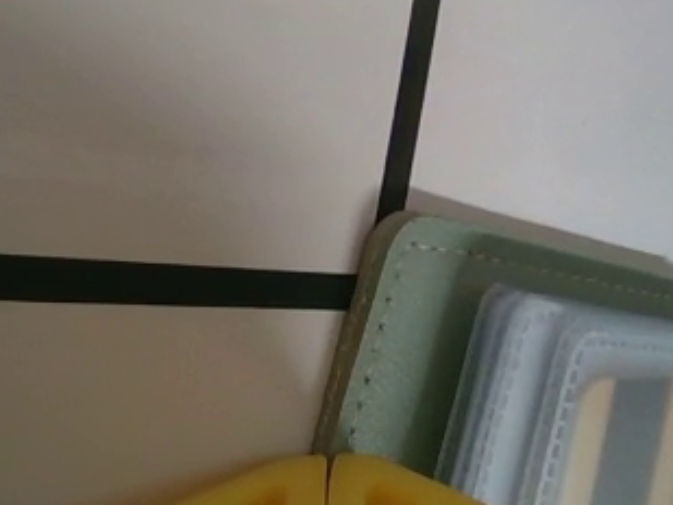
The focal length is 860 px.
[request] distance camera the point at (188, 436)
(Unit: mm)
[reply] 85 mm
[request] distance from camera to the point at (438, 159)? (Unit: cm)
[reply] 9.8 cm
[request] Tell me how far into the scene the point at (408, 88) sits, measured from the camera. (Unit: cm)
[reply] 9.3 cm
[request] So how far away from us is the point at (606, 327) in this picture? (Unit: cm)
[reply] 9.8 cm
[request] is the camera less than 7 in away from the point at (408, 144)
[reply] Yes
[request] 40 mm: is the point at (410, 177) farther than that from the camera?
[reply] Yes
